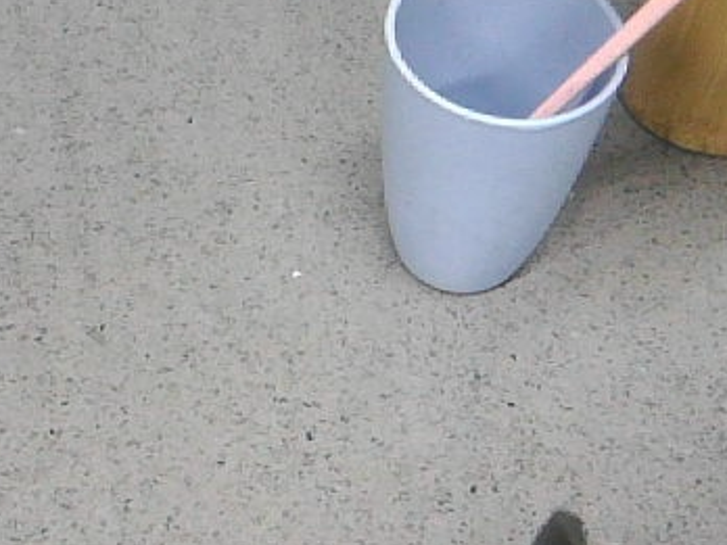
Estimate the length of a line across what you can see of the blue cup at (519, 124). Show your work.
Real size ≈ 7.1 cm
Endpoints: (383, 124), (602, 124)
Apparent size = 602 - 383 = 219 px
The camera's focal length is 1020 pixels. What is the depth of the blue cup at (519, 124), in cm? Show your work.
Distance from the camera = focal length · real size / apparent size = 1020 · 7.1 / 219 = 33.1 cm
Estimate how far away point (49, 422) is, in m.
0.37
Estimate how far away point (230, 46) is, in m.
0.47
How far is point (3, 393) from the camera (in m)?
0.37
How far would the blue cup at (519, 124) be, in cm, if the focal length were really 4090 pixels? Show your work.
Distance from the camera = focal length · real size / apparent size = 4090 · 7.1 / 219 = 132.6 cm
